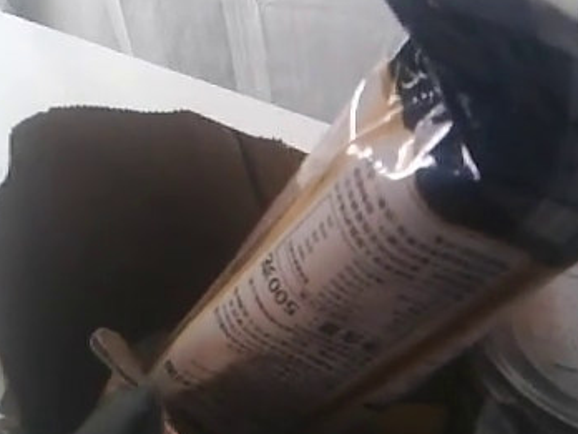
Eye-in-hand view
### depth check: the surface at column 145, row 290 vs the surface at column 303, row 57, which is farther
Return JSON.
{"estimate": "surface at column 303, row 57"}

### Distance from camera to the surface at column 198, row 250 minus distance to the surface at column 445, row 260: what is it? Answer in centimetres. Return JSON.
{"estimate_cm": 18.9}

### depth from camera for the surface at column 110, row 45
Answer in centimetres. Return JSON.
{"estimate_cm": 120.9}

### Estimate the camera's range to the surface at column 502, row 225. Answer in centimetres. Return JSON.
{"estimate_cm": 14.9}

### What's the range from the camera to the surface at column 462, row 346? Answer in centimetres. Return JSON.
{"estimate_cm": 19.0}

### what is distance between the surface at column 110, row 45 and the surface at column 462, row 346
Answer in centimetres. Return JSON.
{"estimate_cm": 109.8}

